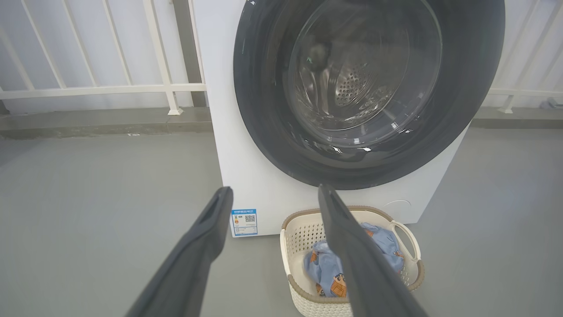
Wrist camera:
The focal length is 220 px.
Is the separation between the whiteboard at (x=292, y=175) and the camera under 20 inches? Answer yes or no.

not in this picture

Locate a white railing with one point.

(x=110, y=88)

